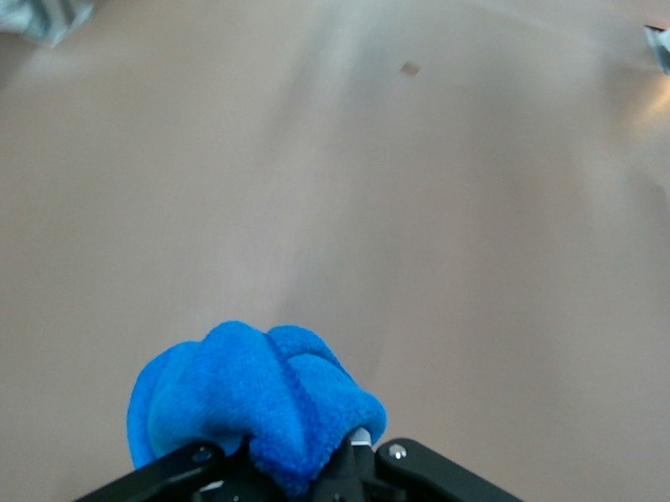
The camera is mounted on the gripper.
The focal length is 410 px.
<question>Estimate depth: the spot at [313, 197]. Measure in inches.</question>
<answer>It's roughly 17.6 inches from the lens.</answer>
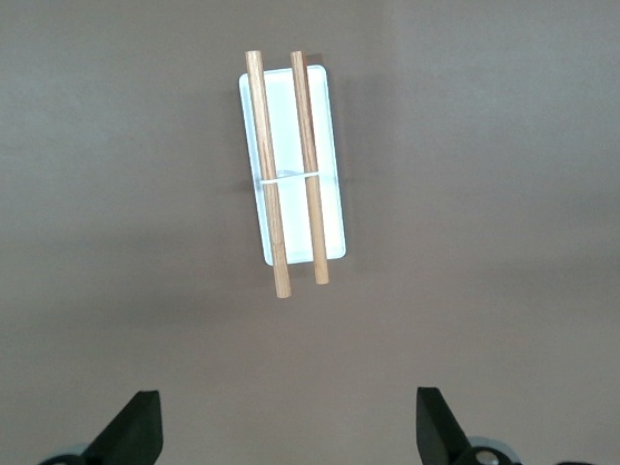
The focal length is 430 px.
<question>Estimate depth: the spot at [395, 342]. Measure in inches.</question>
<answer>It's roughly 23.1 inches from the lens.</answer>
